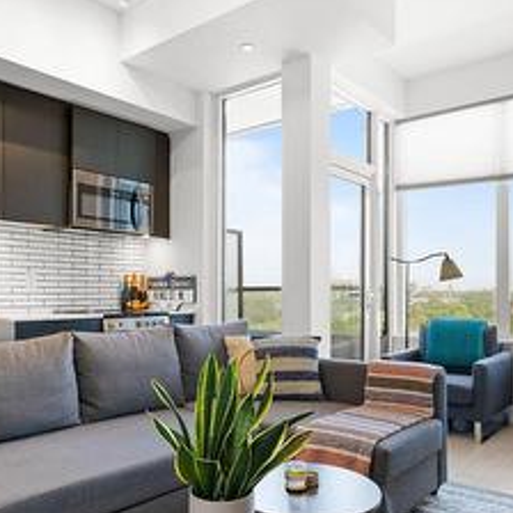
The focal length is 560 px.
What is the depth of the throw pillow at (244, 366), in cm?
342.1
